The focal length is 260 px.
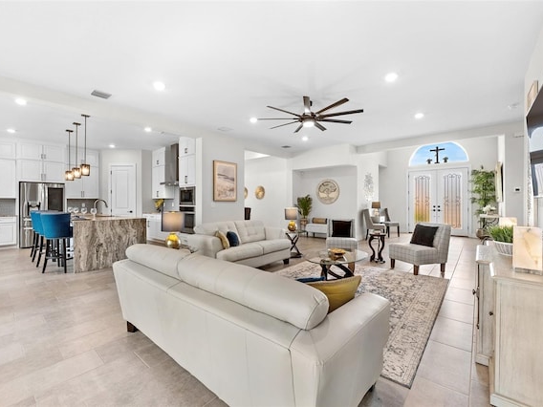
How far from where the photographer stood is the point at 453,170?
9.20 metres

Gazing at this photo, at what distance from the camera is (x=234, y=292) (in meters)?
1.41

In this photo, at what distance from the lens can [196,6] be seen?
6.93 feet

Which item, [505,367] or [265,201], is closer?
[505,367]

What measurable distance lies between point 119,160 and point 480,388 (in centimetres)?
914

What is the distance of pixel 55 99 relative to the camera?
3641mm

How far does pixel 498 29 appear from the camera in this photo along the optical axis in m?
2.49

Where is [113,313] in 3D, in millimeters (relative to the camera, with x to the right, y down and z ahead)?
(-1758, 1227, 2822)

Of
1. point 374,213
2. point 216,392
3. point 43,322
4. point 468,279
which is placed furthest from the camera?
point 374,213

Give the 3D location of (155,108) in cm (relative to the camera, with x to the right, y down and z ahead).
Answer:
(-204, -166, 447)

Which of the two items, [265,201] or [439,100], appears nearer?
[439,100]

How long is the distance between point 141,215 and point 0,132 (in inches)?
146

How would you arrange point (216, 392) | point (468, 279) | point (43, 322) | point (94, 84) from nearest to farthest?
point (216, 392), point (43, 322), point (94, 84), point (468, 279)

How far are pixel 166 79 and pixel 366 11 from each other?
2.51 meters

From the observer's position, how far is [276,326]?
1196mm

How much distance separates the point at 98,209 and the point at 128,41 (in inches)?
283

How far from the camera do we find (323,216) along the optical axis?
8777mm

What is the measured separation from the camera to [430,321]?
2718 millimetres

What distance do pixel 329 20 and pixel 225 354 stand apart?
271cm

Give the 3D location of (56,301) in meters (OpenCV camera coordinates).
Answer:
(-2.66, 1.21, 3.13)

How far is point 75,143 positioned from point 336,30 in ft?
24.7

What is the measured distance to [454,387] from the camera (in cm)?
178

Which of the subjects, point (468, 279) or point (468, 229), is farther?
point (468, 229)
